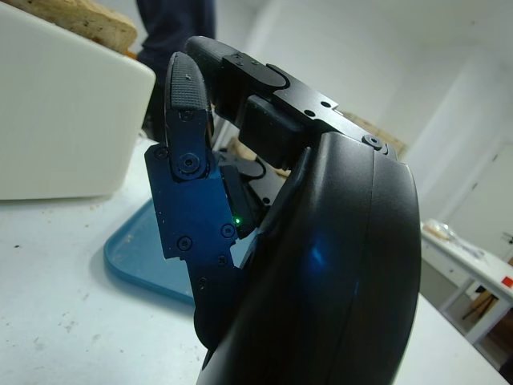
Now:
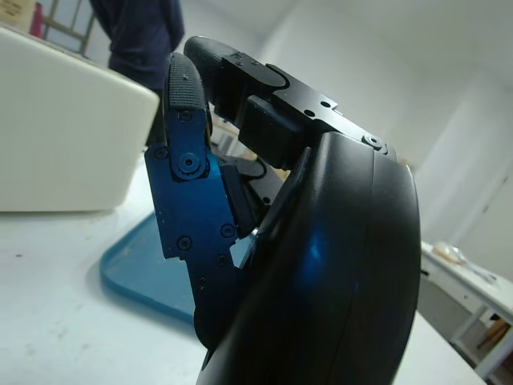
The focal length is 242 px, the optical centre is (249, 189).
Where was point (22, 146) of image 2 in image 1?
[11, 129]
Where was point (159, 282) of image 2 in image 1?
[165, 268]
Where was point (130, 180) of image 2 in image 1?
[128, 163]
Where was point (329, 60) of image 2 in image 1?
[323, 35]
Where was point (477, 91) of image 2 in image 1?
[471, 68]
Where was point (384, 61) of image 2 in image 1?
[380, 36]
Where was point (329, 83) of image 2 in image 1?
[324, 59]
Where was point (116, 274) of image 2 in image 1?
[121, 262]
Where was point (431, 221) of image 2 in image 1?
[421, 199]
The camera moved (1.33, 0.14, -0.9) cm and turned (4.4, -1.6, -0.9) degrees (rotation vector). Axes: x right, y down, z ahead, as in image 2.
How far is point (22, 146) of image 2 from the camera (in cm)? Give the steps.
Match in image 1: (11, 129)
Lens distortion: too large to triangulate
Depth by eye ≈ 21.2 cm
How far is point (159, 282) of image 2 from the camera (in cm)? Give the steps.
Match in image 1: (165, 268)
Lens distortion: small
With the camera's turn undone = (165, 268) rotated by (-4.4, 1.6, 0.9) degrees = (169, 287)
Shift in x = 169 - 159 = 10 px
Pixels from centre = 169 - 249 = -80 px
Depth = (focal length × move right - pixels from centre × move ahead) / shift = (242 × 1.33 - (-80) × (-0.9)) / 10 = (321.86 - 72) / 10 = 249.86 / 10 = 25.0 cm
